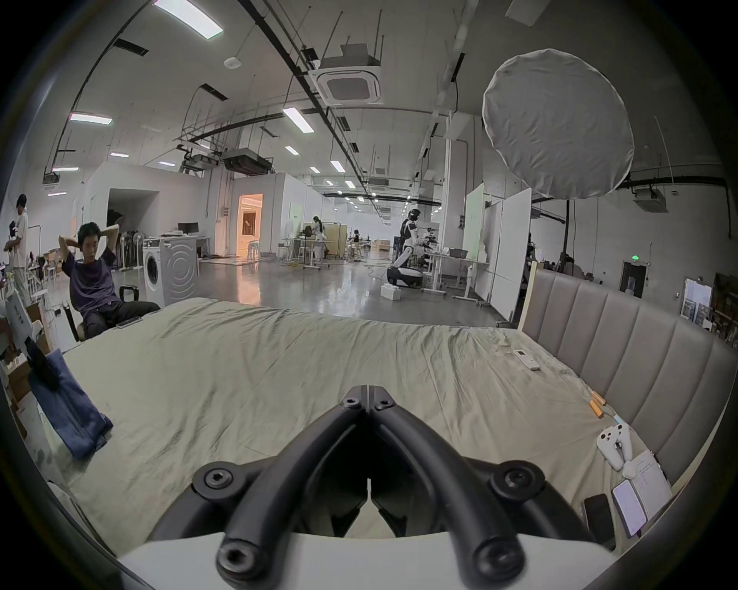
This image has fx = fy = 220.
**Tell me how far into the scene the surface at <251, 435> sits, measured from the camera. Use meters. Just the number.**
0.328

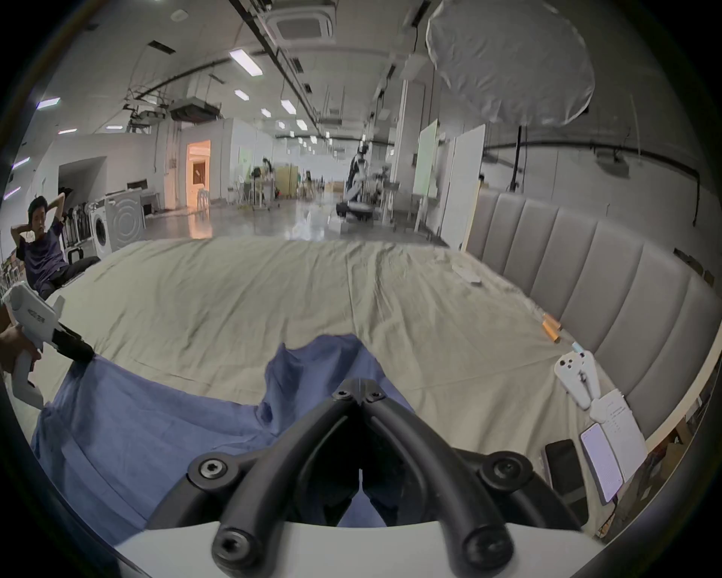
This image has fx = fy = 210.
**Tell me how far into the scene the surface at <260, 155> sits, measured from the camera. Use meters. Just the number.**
5.738

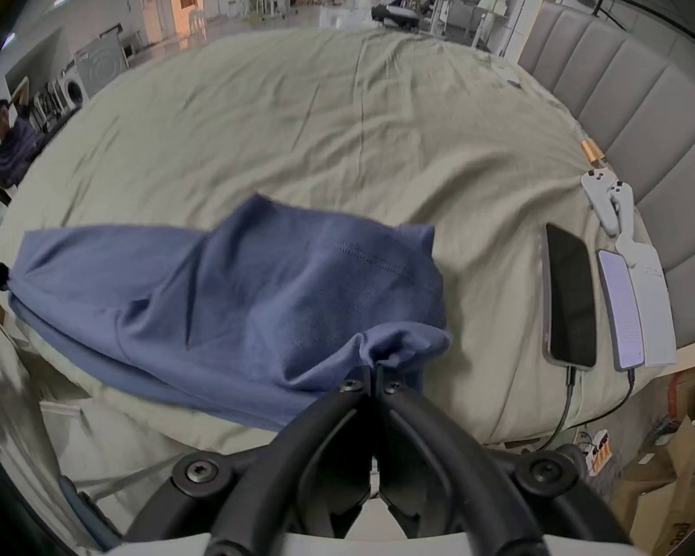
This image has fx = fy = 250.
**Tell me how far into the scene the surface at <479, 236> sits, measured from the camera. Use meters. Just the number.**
0.211

